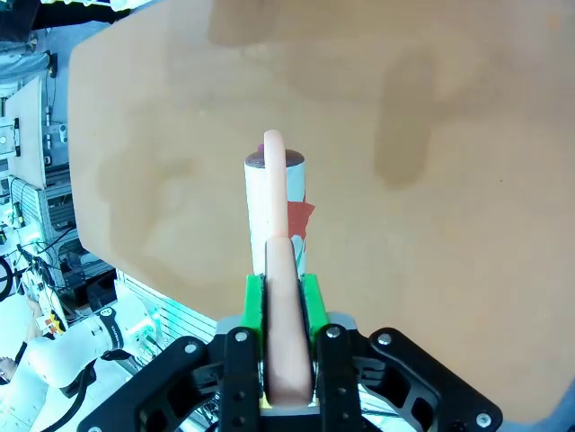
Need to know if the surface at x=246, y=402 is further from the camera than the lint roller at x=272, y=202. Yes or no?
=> No.
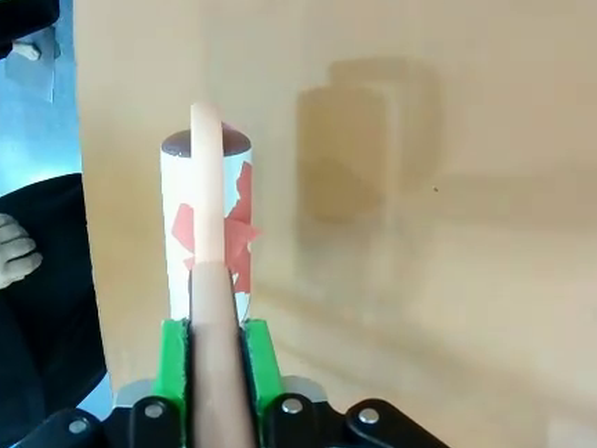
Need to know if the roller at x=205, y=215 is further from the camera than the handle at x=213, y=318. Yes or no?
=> Yes.
